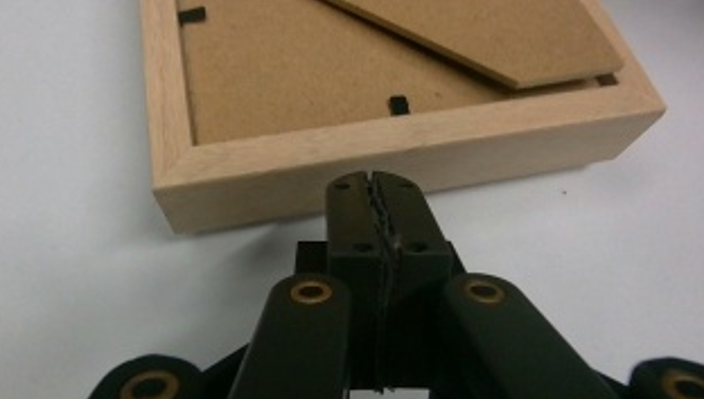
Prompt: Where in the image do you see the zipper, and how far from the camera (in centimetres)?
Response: I can't tell, because I don't see any zipper.

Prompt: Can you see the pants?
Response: No.

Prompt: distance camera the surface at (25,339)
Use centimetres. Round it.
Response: It's about 11 cm away.

